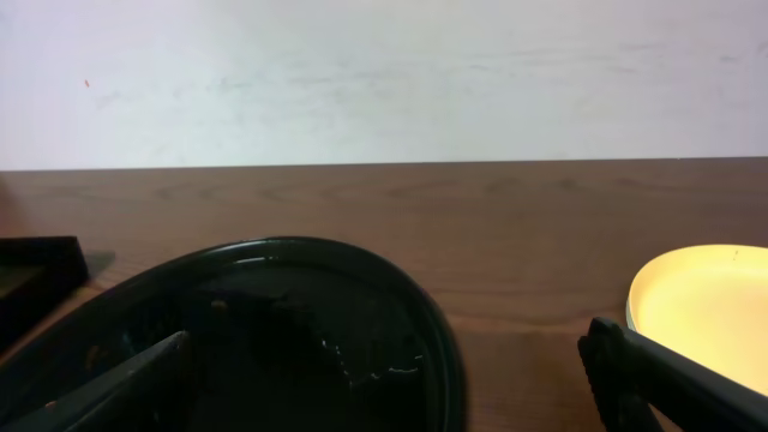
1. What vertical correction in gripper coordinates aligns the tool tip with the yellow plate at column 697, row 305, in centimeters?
12.4 cm down.
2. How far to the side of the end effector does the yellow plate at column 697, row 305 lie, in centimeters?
25.4 cm right.
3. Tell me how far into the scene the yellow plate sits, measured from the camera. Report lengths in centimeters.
31.0 cm.
